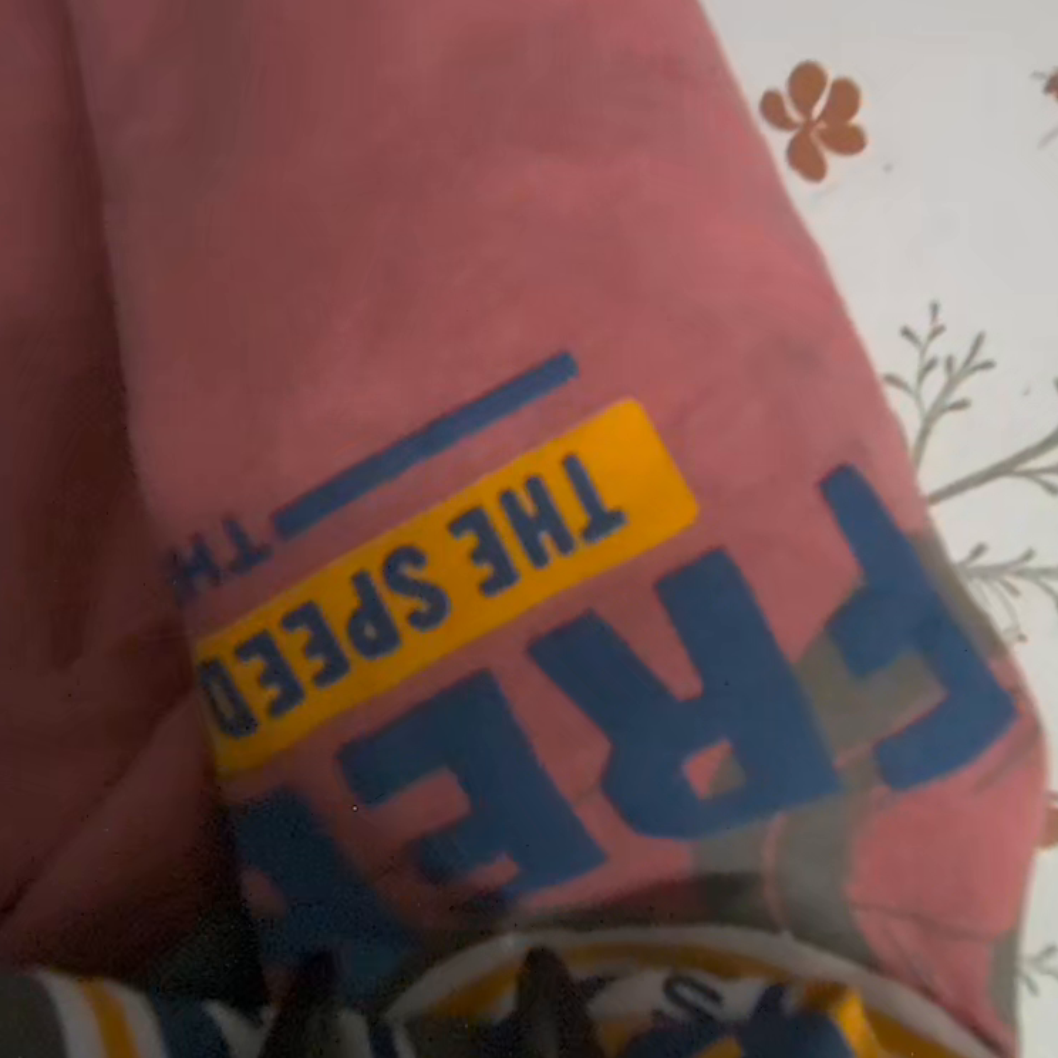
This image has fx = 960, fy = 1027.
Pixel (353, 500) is 5.4 cm above the bed.
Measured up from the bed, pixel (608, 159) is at 5.4 cm.
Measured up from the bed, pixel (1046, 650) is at 0.0 cm.
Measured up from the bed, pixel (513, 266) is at 5.5 cm.
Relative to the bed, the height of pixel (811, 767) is 5.4 cm.
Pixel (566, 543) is 5.5 cm above the bed.
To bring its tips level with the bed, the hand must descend 3.9 cm.
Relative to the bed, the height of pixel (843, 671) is 5.4 cm.
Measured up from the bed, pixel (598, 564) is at 5.5 cm.
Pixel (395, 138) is 5.5 cm above the bed.
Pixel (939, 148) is 0.0 cm above the bed.
